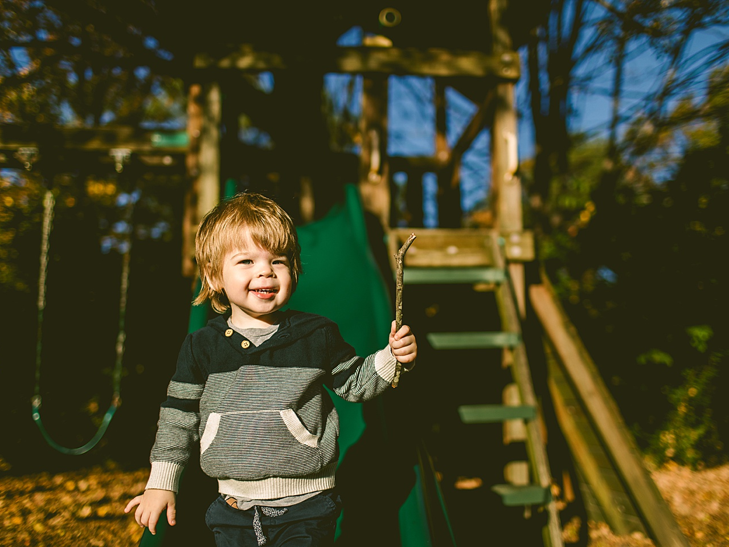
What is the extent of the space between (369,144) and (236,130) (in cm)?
177

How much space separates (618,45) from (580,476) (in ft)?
20.2

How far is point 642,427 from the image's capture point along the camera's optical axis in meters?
5.01

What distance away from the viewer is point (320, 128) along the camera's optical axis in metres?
6.08

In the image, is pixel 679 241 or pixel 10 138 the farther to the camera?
pixel 679 241

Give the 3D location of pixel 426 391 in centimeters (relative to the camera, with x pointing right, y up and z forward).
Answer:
(71, -135, 586)

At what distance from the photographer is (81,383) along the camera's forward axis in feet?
16.6

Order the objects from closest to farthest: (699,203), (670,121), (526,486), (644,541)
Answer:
(526,486)
(644,541)
(699,203)
(670,121)

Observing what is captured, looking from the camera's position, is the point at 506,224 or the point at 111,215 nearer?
the point at 506,224

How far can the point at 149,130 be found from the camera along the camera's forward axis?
388 centimetres

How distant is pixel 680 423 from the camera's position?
478 cm

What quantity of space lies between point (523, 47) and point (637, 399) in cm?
496

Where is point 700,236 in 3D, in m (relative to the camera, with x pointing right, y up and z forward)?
(3.19, 0.35, 4.83)

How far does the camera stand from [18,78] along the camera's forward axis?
491cm

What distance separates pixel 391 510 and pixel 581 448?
2294 mm

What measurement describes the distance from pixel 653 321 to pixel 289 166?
4.03 meters

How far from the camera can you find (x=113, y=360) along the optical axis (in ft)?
17.3

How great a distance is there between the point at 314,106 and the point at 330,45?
2.27 meters

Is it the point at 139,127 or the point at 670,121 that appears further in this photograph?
the point at 670,121

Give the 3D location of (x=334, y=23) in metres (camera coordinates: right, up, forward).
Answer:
(-0.36, 2.93, 5.99)

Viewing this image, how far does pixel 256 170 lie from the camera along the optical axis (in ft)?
17.1

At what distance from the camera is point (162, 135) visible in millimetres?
3856

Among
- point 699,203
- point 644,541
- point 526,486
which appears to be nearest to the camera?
point 526,486
